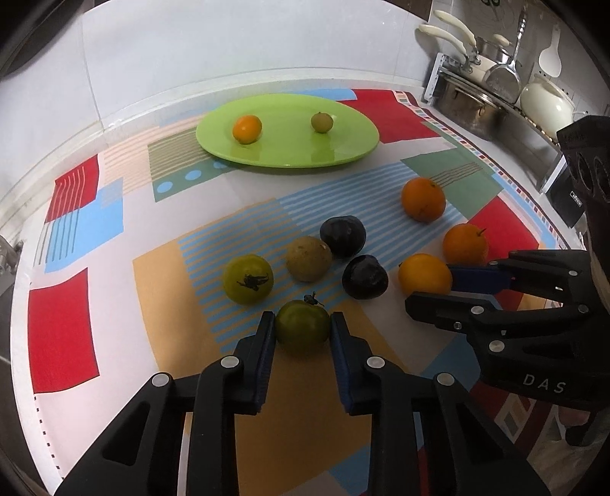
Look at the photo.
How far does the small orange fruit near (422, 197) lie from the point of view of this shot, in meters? 0.168m
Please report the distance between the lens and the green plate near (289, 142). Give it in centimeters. 23.7cm
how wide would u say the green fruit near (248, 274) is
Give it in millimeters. 28mm
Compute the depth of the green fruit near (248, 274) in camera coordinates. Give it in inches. 4.7in
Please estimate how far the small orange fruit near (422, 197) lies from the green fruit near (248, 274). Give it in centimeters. 14.7cm
